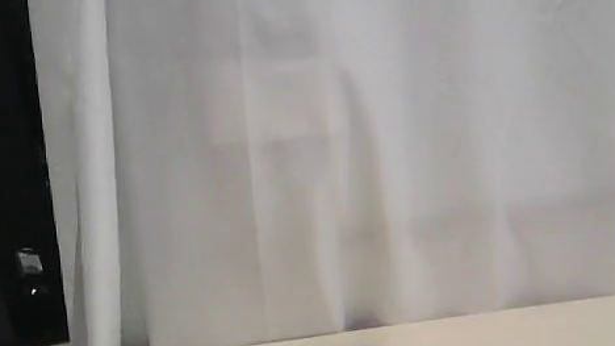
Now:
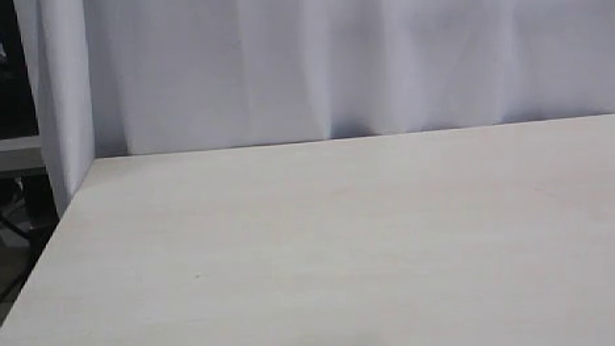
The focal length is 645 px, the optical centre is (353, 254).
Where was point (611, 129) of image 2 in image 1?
[612, 311]
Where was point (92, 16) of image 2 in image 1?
[126, 236]
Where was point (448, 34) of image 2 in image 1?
[448, 233]
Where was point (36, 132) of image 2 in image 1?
[66, 340]
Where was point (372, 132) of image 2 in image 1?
[384, 323]
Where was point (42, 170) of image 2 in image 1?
out of view
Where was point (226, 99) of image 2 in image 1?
[245, 300]
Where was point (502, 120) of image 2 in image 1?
[504, 306]
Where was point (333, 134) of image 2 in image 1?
[347, 327]
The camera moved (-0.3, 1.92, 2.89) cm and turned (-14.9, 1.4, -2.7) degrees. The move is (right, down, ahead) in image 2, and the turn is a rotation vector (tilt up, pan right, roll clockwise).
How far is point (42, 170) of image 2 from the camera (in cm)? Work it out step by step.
Match in image 1: out of view, so can't triangulate
Estimated depth ≈ 71.0 cm
